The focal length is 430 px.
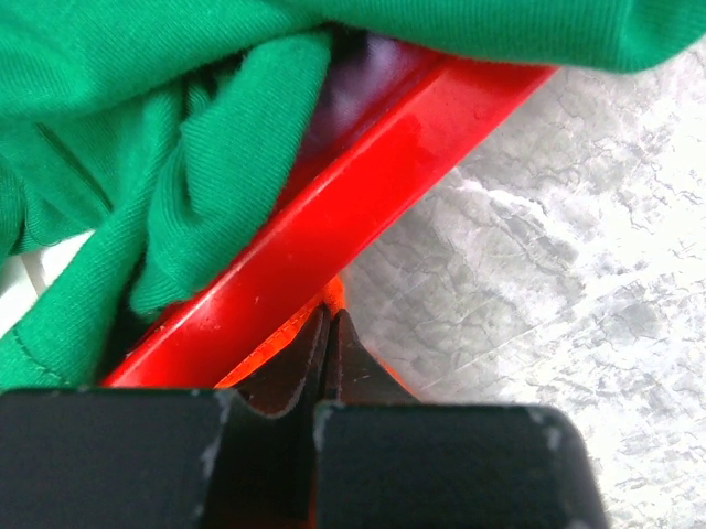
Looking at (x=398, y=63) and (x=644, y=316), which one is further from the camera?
(x=644, y=316)

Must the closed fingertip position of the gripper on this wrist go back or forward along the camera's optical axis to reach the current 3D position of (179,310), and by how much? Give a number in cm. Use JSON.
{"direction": "back", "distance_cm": 7.7}

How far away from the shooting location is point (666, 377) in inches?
6.64

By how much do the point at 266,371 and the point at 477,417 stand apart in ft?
0.211

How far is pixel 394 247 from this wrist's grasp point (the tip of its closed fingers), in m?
0.032

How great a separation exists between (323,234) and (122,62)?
4.1 centimetres

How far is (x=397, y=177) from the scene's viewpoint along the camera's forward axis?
70mm

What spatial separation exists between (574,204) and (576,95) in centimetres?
3.7

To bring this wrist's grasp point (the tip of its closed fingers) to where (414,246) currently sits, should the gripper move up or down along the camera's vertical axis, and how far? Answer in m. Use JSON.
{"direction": "up", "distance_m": 0.025}

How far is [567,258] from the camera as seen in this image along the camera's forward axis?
0.512 ft

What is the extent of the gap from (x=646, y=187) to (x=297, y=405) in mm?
150

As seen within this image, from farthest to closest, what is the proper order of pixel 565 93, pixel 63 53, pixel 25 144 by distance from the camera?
pixel 565 93, pixel 25 144, pixel 63 53

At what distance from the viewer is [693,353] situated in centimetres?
16.7

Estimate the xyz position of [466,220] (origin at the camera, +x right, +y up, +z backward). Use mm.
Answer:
(40, 16, -151)

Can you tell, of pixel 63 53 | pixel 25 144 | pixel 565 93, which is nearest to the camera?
pixel 63 53

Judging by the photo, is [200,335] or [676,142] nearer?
[200,335]

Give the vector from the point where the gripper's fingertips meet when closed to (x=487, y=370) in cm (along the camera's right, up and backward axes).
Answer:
(5.7, -2.1, -1.3)

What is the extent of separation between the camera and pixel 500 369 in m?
0.163

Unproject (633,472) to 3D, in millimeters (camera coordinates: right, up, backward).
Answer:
(117, -85, -176)

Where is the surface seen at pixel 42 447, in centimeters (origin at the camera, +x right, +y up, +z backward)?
(-2.3, -1.3, -3.1)

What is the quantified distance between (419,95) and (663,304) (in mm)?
149

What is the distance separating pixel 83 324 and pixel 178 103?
42 millimetres

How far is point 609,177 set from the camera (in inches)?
5.96

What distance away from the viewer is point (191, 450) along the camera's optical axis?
0.031 meters

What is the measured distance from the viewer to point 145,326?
78 mm

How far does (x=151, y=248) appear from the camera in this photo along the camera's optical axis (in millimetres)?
68
